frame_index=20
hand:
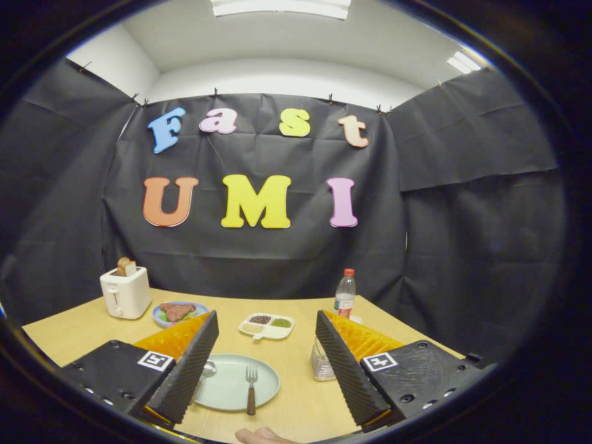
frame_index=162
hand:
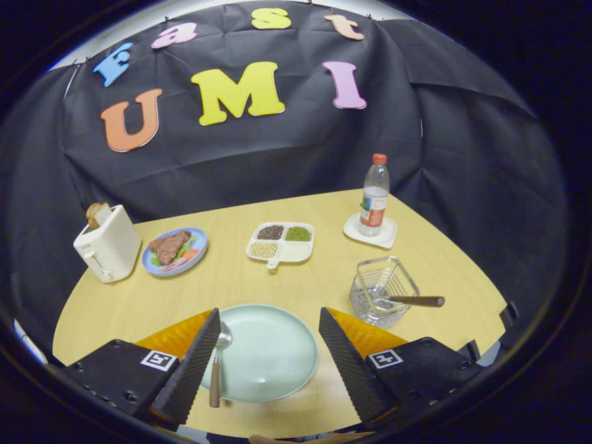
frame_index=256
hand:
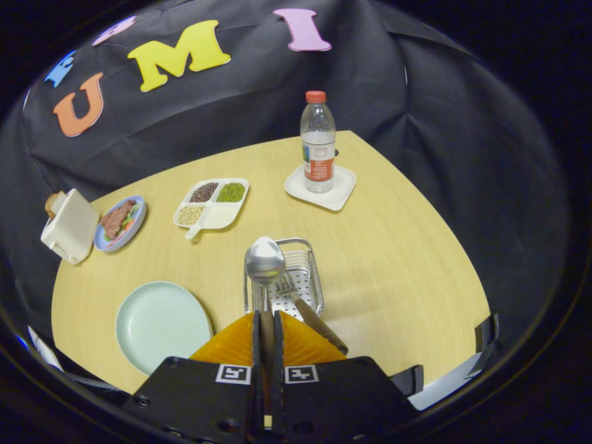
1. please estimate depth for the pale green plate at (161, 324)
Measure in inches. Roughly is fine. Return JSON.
{"result_in": 9}
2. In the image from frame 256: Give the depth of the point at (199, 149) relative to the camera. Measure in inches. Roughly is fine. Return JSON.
{"result_in": 27}
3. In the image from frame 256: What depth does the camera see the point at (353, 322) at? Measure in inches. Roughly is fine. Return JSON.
{"result_in": 9}
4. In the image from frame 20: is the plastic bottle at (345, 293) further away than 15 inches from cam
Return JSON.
{"result": true}
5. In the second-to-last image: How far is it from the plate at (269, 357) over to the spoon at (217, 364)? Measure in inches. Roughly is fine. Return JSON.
{"result_in": 3}
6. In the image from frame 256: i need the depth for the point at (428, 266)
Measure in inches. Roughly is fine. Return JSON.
{"result_in": 11}
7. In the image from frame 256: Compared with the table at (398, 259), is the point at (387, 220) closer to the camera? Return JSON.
{"result": false}
